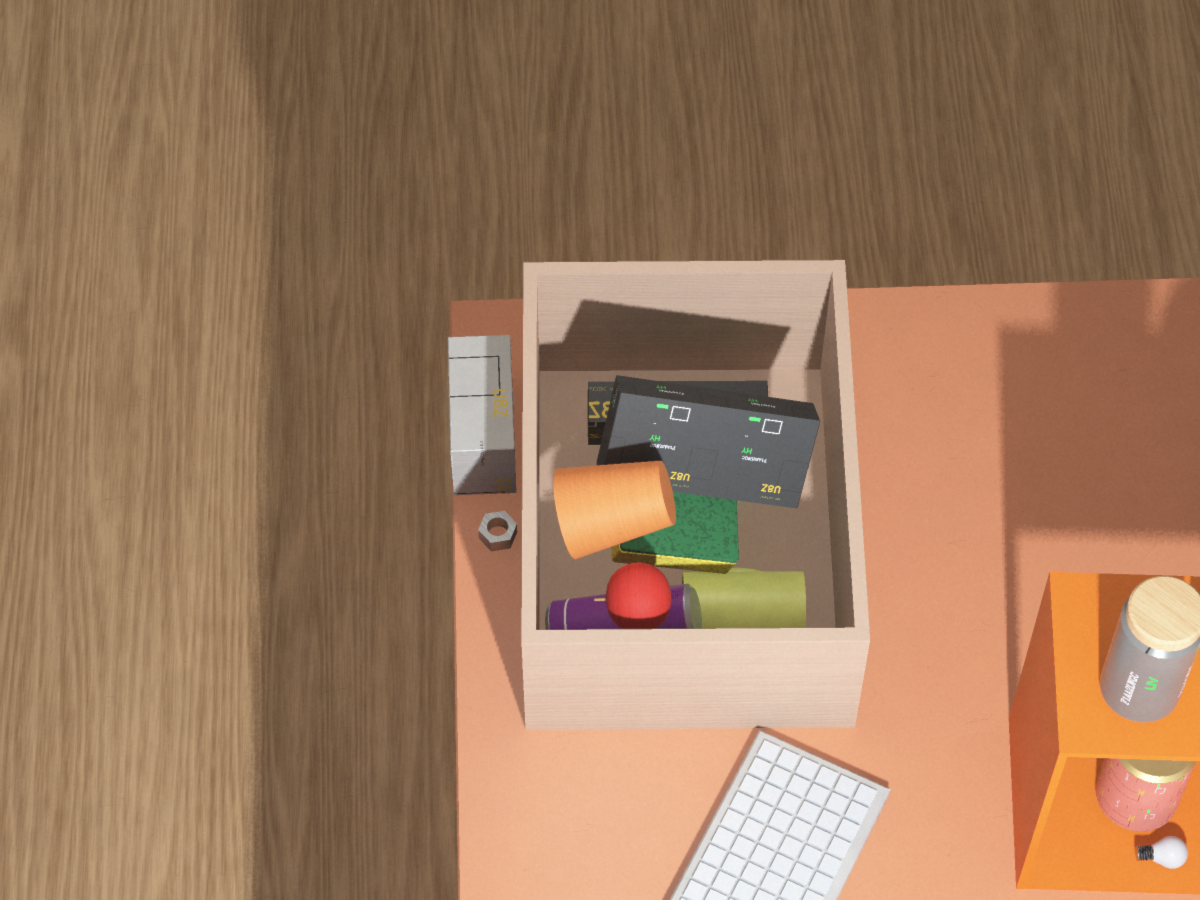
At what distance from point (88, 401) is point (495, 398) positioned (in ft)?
3.477

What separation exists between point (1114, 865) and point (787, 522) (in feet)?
1.470

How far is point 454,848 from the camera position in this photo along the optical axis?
3.301m

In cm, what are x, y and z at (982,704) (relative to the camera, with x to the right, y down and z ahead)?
(35.0, 23.3, 263.3)

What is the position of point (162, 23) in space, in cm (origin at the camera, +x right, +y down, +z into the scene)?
(-59.9, -58.4, 393.8)

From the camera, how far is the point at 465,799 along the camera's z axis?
8.472 feet

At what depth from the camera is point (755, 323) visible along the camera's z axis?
2.751m

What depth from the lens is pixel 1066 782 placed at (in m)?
2.584

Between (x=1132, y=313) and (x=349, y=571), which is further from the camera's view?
(x=349, y=571)

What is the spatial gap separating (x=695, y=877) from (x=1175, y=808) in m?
0.430

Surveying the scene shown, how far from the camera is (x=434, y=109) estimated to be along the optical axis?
386.1cm

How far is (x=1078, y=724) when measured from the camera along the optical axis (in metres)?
2.316

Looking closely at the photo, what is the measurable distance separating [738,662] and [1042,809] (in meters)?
0.295

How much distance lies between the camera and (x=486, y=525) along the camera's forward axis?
2711mm

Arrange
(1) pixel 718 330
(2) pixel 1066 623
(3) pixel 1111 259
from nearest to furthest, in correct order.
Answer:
(2) pixel 1066 623 → (1) pixel 718 330 → (3) pixel 1111 259

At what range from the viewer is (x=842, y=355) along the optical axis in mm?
2629

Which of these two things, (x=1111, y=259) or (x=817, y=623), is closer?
(x=817, y=623)

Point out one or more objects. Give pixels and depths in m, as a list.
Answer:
- jar [1152, 649]: 2.216 m
- nut [495, 522]: 2.723 m
